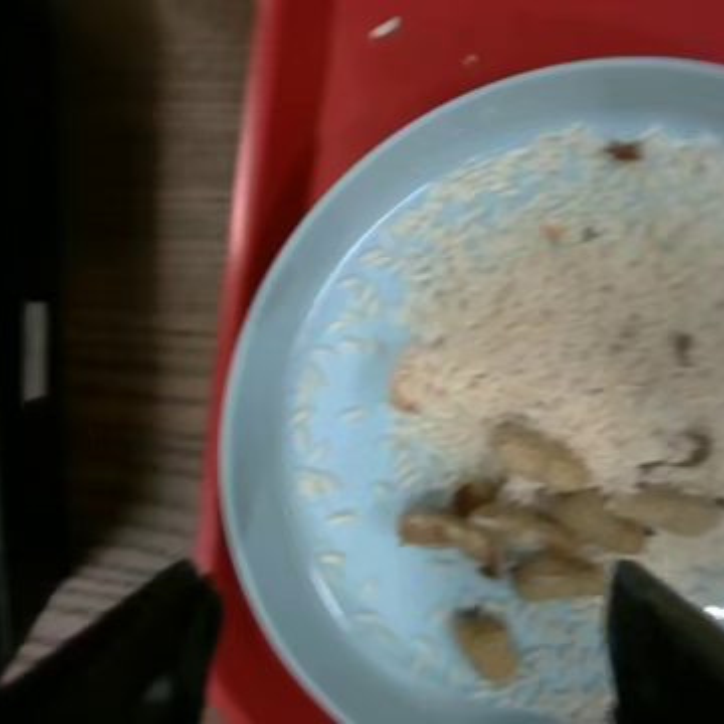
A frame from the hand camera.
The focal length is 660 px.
For the next grasp on the beige food scraps at column 550, row 525, shift left or shift right? Right.
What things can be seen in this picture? Plate, red tray, rice-like grains, tan oblong pieces, striped surface, dark gripper fingers
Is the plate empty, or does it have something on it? It has scraps on it
How far ahead, along the approach direction, is the beige food scraps at column 550, row 525 from the gripper fingers? 0.058 m.
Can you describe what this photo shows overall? A pale blue-grey round plate sits on a red tray, holding scattered rice-like grains and several tan, oblong pieces that look like peanut shells. The tray rests on a brown, striped woven-looking surface. Dark, blurry gripper fingers show at the bottom of the view.
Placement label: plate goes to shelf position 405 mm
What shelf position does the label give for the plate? 405 mm
